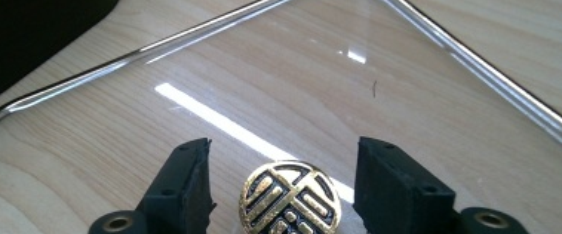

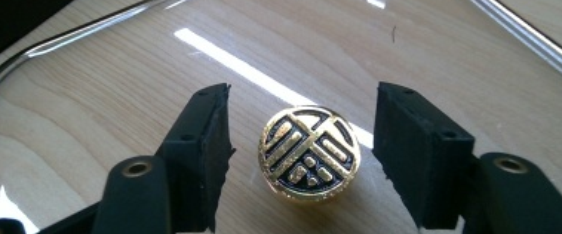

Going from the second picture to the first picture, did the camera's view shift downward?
No
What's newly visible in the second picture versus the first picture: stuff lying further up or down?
Down
